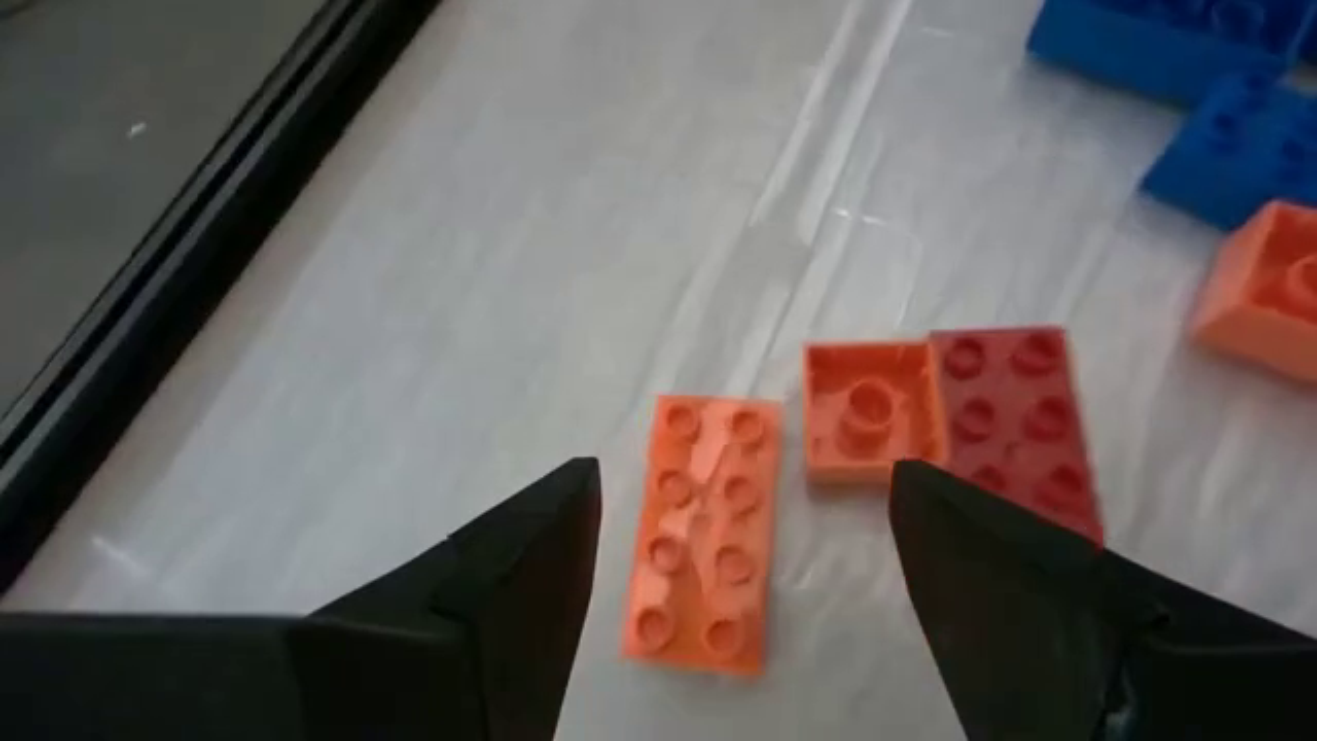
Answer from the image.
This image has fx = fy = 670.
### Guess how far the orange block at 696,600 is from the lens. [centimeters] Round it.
15 cm

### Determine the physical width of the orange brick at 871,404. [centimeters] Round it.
3 cm

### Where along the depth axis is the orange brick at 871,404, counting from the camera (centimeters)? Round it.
16 cm

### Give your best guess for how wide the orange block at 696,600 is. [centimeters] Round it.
3 cm

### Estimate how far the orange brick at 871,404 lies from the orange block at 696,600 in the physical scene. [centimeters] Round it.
6 cm

